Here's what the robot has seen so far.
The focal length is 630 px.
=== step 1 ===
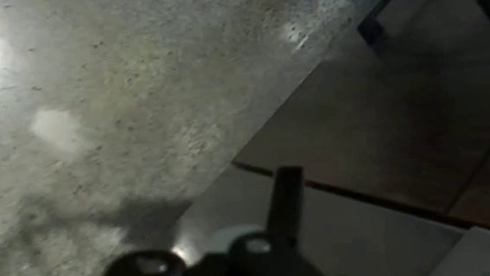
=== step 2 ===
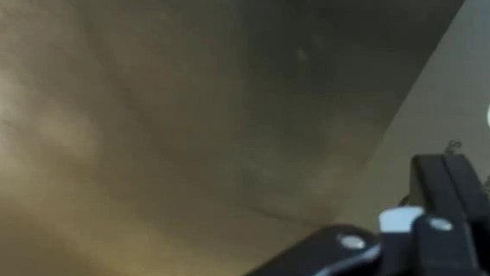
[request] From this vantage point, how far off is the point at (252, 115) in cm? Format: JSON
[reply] {"estimate_cm": 29.1}
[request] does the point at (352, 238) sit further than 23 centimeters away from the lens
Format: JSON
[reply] {"estimate": false}
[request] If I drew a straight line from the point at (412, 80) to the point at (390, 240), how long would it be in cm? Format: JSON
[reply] {"estimate_cm": 12.1}
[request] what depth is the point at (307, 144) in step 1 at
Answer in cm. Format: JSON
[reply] {"estimate_cm": 83.3}
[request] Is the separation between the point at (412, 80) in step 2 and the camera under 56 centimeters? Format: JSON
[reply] {"estimate": true}
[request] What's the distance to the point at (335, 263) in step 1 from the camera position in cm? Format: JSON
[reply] {"estimate_cm": 54.9}
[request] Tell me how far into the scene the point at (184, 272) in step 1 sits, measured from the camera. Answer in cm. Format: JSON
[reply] {"estimate_cm": 11.5}
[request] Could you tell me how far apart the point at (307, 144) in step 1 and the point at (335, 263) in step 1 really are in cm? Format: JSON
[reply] {"estimate_cm": 30.1}
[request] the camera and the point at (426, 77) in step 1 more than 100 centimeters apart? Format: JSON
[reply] {"estimate": false}
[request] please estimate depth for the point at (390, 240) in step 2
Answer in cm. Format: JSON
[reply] {"estimate_cm": 12.9}
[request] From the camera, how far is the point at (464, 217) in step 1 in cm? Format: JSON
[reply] {"estimate_cm": 46.7}
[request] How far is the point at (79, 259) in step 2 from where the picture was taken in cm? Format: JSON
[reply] {"estimate_cm": 31.8}
